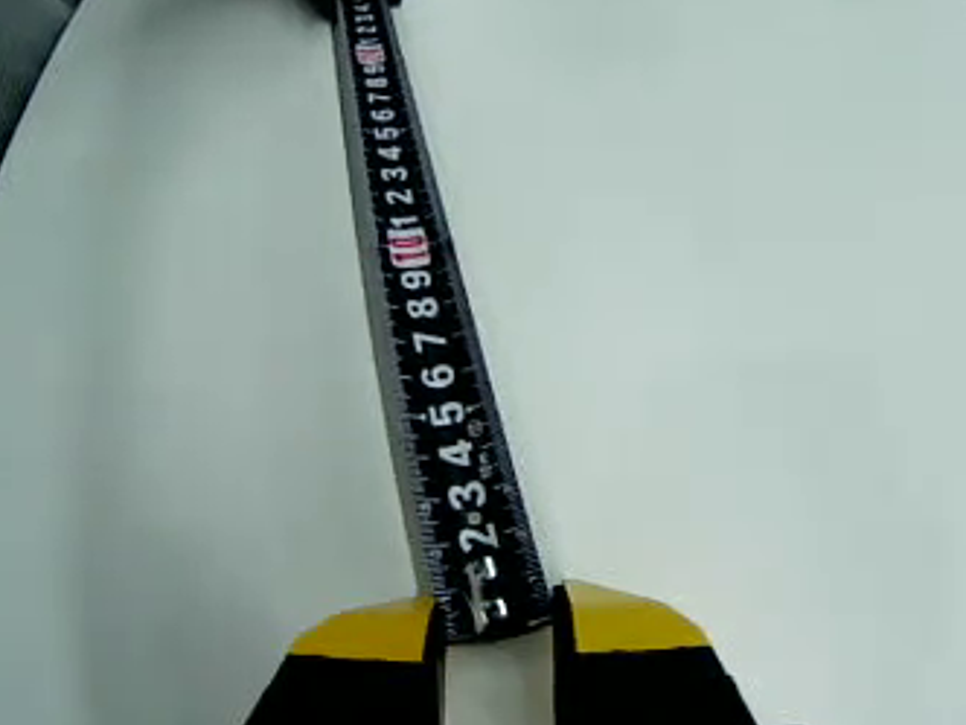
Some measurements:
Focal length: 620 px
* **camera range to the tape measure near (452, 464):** 5 inches
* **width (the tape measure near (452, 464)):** 1 inch
